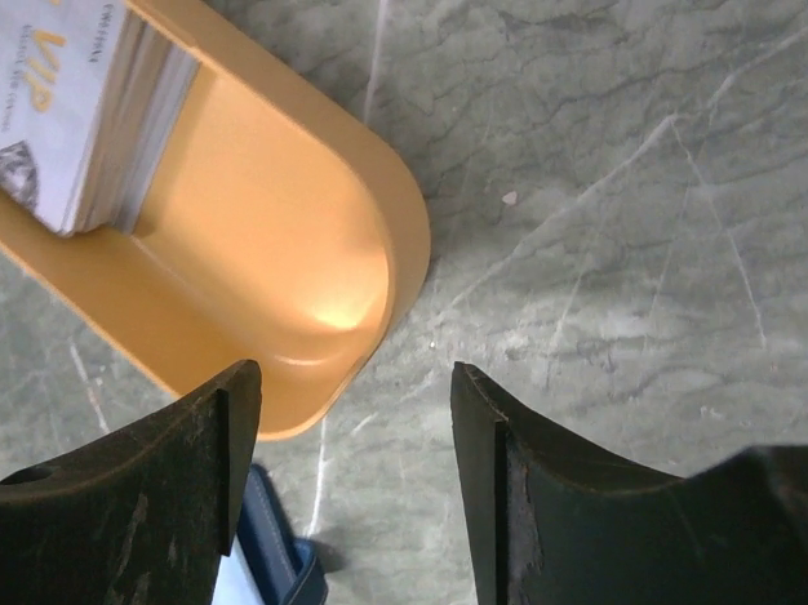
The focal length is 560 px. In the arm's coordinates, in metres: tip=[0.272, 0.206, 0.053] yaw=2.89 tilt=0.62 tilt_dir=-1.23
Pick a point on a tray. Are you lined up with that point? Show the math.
Tray: pixel (265, 270)
Going straight down, the gripper lands at: (375, 355)
Gap right in the picture ≈ -0.055 m
Gap up in the picture ≈ 0.011 m
Picture right, in the arm's axes = (cos(yaw), sin(yaw)) = (cos(2.89), sin(2.89)) = (-0.969, 0.249)
Picture up, in the arm's axes = (-sin(yaw), cos(yaw)) = (-0.249, -0.969)
Move = gap right * picture right + gap up * picture up = -0.055 * (-0.969, 0.249) + 0.011 * (-0.249, -0.969) = (0.051, -0.024) m
Goal = tip + move = (0.272, 0.206) + (0.051, -0.024) = (0.323, 0.182) m
Length of the move = sqrt(0.051^2 + (-0.024)^2) = 0.056 m
Lined up (within 0.02 m)? 0.056 >= 0.02, so no
